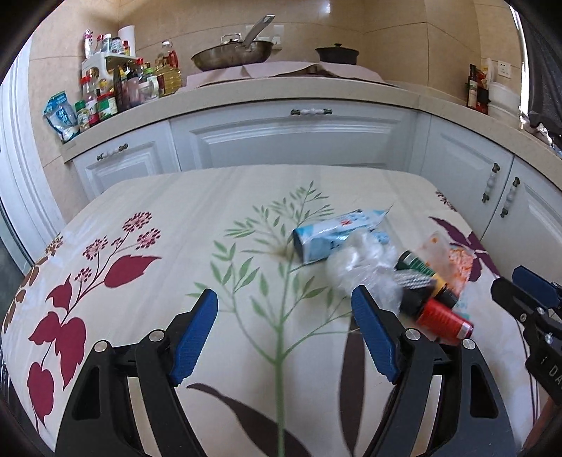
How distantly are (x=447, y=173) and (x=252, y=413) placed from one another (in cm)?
76.0

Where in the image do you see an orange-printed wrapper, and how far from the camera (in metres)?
(456,261), 0.160 metres

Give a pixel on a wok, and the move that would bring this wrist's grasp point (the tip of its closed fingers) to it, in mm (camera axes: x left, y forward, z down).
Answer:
(232, 54), offset (172, 380, -639)

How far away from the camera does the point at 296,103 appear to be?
0.505 meters

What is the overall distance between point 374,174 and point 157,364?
402mm

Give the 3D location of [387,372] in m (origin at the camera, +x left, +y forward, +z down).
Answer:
(-0.039, 0.063, 0.052)

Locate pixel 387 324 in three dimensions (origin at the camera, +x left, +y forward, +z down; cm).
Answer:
(-4.4, 7.8, 3.8)

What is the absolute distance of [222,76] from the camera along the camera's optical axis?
0.526 m

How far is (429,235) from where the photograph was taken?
0.738ft

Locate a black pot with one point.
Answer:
[337, 52]

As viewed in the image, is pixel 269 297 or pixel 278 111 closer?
pixel 269 297

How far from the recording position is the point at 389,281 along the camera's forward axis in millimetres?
138

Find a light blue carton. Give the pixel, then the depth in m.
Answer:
[327,235], 0.196 m

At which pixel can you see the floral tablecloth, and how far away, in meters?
(168, 218), 0.278 meters

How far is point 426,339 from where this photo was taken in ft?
0.211

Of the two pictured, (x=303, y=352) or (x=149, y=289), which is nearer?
(x=303, y=352)

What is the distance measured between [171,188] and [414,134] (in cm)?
78.8

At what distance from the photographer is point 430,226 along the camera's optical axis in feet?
0.779

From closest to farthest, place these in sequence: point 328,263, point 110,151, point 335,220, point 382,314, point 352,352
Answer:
point 382,314
point 352,352
point 328,263
point 335,220
point 110,151

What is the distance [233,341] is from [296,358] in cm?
4.8

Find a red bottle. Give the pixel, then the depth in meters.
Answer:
(443, 321), 0.121 meters

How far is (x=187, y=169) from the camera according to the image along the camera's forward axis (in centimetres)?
56.9

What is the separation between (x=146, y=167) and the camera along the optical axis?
51.1cm
